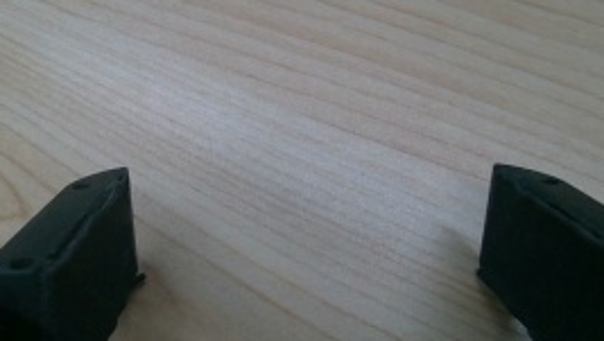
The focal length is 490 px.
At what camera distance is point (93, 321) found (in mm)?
71

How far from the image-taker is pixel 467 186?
121 mm

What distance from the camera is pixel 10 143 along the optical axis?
118 millimetres

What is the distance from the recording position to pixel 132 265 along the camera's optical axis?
9.9 cm

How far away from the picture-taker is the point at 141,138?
12.1 centimetres

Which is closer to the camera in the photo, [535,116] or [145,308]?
[145,308]

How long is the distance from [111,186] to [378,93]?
7.7 centimetres

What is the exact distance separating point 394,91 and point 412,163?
22mm

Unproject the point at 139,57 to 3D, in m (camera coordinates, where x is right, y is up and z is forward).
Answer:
(-0.045, 0.031, 0.132)

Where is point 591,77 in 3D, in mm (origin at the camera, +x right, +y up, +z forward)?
(78, 25, 138)

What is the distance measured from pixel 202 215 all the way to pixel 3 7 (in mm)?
90

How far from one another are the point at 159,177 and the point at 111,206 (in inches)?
1.58

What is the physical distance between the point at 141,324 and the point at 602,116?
0.409ft

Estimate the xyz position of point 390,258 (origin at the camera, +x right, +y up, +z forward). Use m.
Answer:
(0.019, -0.020, 0.111)

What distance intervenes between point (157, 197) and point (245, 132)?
0.027 m

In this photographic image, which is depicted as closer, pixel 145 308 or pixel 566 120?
pixel 145 308

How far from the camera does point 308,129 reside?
0.125 metres

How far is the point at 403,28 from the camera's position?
5.61 inches

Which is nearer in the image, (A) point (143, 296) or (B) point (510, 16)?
(A) point (143, 296)

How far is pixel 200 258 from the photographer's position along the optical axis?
0.356 feet

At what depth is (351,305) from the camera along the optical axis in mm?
106
